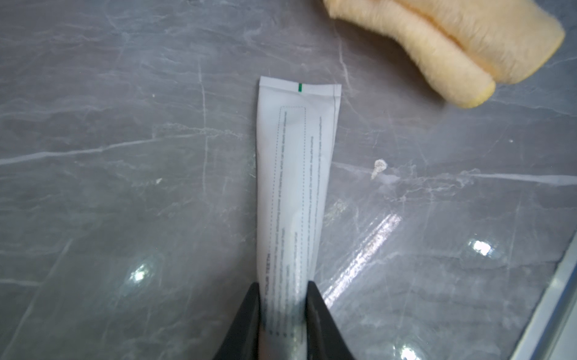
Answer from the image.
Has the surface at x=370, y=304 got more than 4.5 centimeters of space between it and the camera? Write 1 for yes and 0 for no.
1

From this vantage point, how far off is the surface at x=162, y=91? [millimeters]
About 116 millimeters.

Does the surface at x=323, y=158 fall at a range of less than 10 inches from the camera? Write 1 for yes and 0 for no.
1

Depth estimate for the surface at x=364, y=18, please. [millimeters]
About 123 millimeters.

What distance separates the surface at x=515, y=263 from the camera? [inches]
About 5.1 inches.

